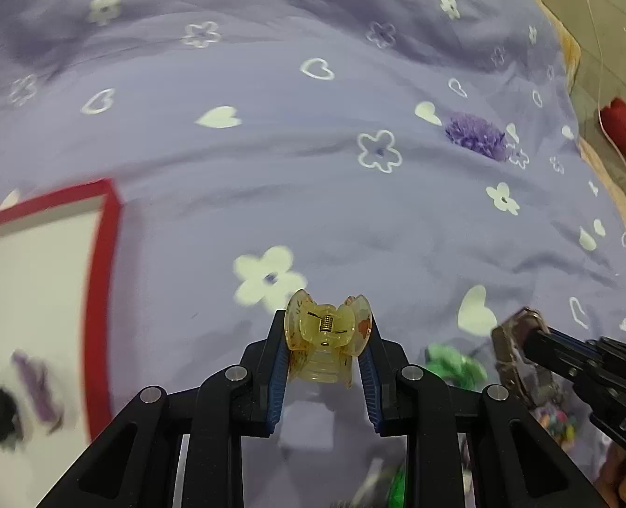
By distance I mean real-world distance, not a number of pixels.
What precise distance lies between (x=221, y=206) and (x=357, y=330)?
0.131m

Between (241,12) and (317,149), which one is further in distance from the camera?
(241,12)

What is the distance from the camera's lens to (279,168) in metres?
0.209

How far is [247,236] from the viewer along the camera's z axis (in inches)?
7.15

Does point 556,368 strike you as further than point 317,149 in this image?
No

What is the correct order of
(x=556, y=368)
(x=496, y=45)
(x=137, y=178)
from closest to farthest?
(x=556, y=368), (x=137, y=178), (x=496, y=45)

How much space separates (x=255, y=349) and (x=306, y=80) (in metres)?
0.283

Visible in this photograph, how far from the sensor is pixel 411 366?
8.0 centimetres

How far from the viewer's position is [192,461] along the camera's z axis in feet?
0.154

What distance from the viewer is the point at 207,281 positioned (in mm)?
164

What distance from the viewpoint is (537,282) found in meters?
0.200

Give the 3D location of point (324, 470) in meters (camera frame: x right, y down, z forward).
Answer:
(0.005, 0.113, 0.119)

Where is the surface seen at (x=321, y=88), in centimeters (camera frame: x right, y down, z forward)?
(0.8, -17.5, 27.0)

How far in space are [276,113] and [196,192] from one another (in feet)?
0.350

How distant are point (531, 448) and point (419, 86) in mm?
399

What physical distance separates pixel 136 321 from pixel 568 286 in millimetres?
366

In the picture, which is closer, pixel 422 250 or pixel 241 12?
pixel 422 250

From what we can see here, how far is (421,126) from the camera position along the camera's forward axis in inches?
11.25

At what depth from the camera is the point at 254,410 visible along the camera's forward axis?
2.76 inches

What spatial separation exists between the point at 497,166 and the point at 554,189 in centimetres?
12.3

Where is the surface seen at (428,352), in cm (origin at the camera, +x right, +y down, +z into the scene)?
(7.0, 6.0, 15.8)

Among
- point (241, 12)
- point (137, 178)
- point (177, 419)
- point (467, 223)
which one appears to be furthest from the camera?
point (241, 12)

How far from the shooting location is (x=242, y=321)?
156mm
